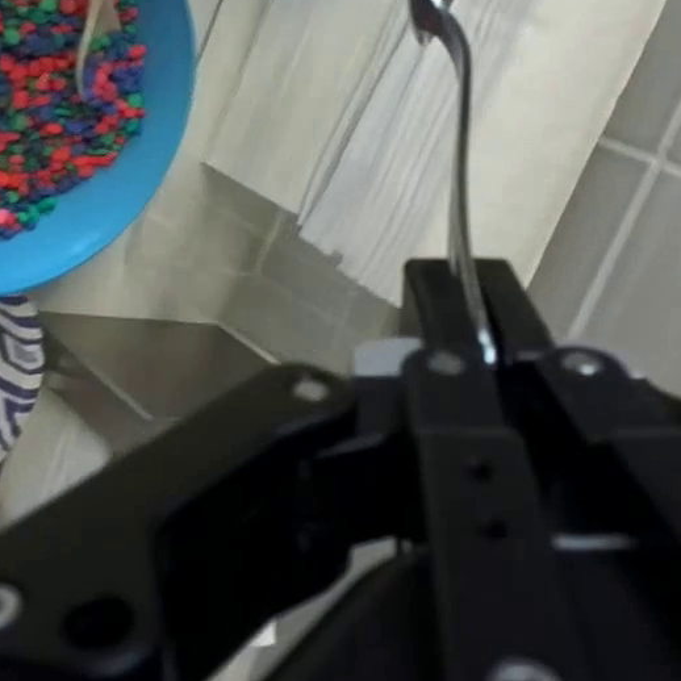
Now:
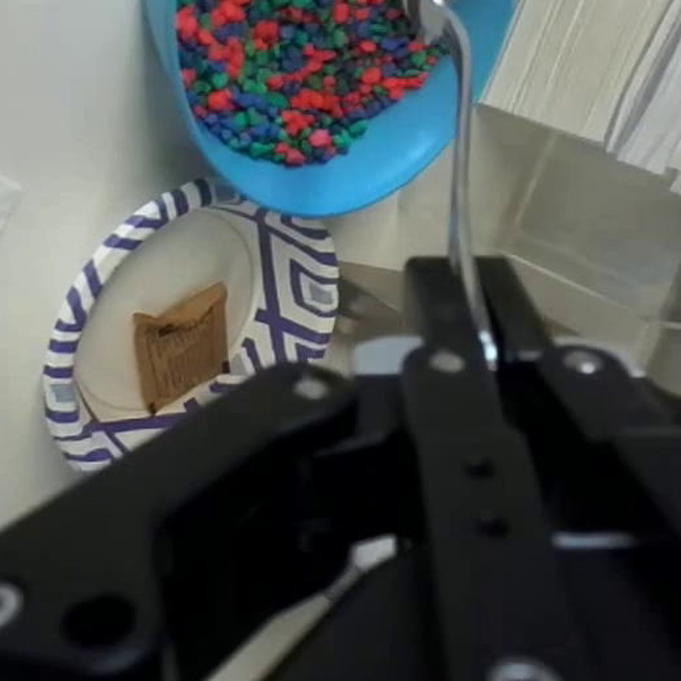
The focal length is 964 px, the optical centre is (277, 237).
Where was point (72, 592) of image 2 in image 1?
on the gripper
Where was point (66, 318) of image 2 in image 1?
out of view
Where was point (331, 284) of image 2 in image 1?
[35, 344]
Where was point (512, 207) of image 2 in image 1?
[251, 254]
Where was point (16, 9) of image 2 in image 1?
out of view
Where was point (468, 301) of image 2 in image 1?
on the gripper
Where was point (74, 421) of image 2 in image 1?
out of view
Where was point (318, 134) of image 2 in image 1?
out of view
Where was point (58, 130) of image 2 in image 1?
out of view
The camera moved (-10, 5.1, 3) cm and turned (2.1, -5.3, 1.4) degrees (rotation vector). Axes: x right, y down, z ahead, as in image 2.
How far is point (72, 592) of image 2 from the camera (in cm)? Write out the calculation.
Match in image 1: it moves with the camera, so can't triangulate
Depth ~ 8.7 cm
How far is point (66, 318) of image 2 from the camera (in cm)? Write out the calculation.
Match in image 1: out of view, so can't triangulate
Depth ~ 36.7 cm
